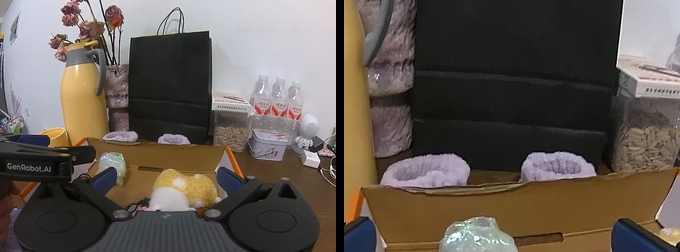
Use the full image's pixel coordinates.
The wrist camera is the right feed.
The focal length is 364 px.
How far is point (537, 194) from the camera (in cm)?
32.7
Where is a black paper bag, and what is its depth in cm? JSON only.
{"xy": [519, 27], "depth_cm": 42.8}
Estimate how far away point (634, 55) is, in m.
0.545
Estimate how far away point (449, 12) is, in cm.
42.4
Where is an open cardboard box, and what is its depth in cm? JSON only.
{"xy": [519, 203], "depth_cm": 32.8}
